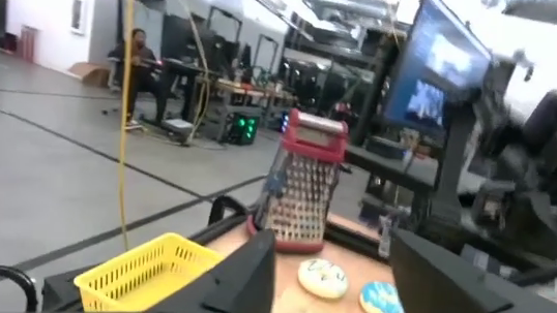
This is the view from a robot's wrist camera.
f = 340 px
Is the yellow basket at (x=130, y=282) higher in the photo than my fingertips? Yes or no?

No.

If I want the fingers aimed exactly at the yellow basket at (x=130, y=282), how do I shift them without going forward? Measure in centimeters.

Left by 22 cm, down by 20 cm.

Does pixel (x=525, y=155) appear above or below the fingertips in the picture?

Above.

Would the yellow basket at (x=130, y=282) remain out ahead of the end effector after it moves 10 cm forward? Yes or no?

Yes.

